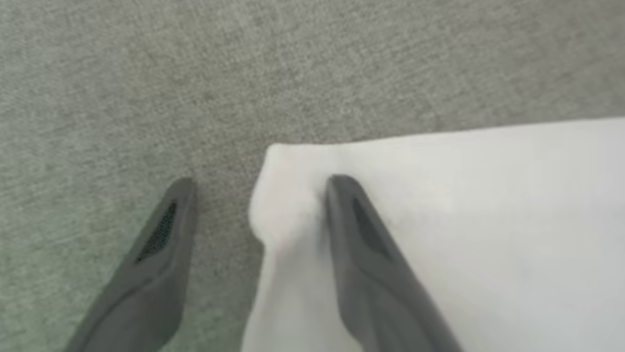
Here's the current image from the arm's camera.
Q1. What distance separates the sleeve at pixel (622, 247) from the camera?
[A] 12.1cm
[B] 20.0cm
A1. A

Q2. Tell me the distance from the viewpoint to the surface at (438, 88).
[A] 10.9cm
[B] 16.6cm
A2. A

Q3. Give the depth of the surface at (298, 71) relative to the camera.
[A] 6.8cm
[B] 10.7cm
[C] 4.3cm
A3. B

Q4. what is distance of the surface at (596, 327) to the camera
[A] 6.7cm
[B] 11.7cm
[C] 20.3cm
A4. B

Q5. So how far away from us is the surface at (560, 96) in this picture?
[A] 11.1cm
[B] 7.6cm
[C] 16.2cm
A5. A

